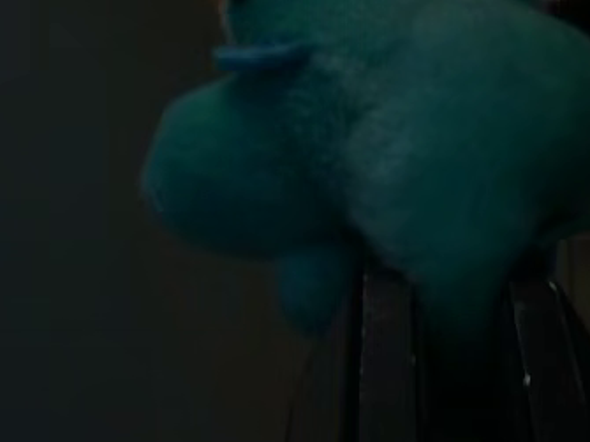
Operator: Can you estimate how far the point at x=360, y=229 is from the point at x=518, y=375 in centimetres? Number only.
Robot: 3.1
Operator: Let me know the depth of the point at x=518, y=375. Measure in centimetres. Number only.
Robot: 7.5
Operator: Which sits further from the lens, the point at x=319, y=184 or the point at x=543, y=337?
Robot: point at x=319, y=184
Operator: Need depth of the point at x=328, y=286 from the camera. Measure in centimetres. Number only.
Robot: 11.2
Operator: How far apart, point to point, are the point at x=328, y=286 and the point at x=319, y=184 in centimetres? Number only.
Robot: 1.8
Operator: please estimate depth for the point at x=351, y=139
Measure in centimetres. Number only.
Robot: 9.4
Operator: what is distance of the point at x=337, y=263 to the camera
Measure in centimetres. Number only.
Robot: 11.1
